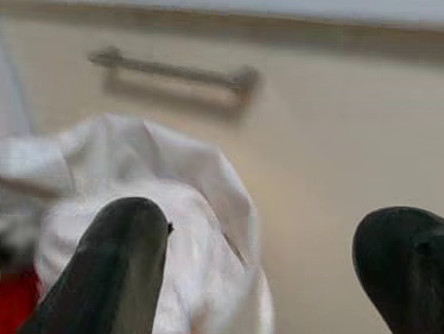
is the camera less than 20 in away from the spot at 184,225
yes
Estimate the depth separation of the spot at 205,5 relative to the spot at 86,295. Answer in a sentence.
The depth gap between the spot at 86,295 and the farther spot at 205,5 is 12.3 in.
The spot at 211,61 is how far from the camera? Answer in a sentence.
Measured from the camera, the spot at 211,61 is 16.1 in away.
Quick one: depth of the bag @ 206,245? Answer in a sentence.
The image puts the bag @ 206,245 at a depth of 15.6 in.
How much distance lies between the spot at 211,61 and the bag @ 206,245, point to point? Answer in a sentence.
Going straight from the spot at 211,61 to the bag @ 206,245 covers 6.1 in.
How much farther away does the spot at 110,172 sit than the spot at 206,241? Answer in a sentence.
Depth-wise, the spot at 110,172 exceeds the spot at 206,241 by 5.3 in.
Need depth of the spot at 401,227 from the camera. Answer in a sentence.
From the viewpoint of this photo, the spot at 401,227 is 3.4 in away.
